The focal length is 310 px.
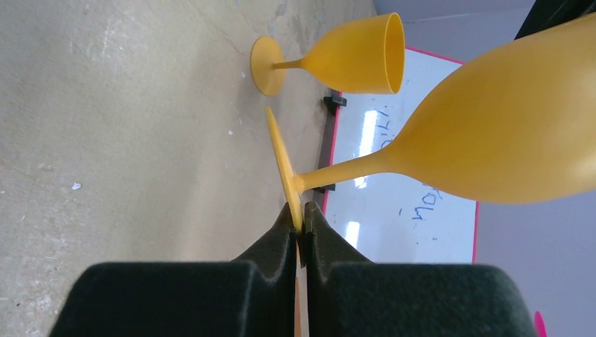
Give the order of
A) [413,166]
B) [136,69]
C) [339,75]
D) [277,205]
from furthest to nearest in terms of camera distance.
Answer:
[277,205], [339,75], [136,69], [413,166]

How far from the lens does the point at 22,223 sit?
0.194 meters

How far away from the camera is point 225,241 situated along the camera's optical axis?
0.360 meters

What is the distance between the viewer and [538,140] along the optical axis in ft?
0.374

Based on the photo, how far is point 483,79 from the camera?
0.414 feet

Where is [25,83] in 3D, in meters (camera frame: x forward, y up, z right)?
(0.189, 0.056, -0.174)

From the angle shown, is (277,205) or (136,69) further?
(277,205)

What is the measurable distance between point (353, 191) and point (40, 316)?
16.64 inches

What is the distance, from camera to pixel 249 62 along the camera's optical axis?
0.367m

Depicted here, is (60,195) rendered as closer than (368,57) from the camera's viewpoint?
Yes

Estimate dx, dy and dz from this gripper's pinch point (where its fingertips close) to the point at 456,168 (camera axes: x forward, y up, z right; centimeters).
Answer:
(-1.8, 1.7, 6.8)

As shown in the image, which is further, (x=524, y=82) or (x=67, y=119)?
(x=67, y=119)

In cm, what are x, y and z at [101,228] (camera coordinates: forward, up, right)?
(23.6, -4.3, -15.8)

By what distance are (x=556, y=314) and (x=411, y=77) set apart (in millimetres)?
505

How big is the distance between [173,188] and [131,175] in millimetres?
44

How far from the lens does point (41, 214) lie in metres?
0.202

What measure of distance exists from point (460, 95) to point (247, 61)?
0.287m

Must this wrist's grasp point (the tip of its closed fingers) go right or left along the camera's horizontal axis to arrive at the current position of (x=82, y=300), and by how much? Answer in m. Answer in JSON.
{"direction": "left", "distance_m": 0.022}

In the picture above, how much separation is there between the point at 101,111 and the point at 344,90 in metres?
0.235

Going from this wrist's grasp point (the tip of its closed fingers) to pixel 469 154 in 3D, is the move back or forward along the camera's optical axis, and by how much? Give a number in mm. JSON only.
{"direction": "back", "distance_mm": 23}

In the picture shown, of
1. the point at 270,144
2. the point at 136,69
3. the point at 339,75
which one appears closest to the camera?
the point at 136,69

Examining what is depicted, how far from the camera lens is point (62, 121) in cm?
20.7

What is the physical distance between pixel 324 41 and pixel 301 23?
6.33 inches

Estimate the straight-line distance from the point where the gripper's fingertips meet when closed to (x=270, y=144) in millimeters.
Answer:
278

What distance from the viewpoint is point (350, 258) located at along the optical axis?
3.10 inches

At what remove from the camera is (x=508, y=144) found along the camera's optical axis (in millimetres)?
119

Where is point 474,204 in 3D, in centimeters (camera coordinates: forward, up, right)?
(57.2, -5.9, 32.3)
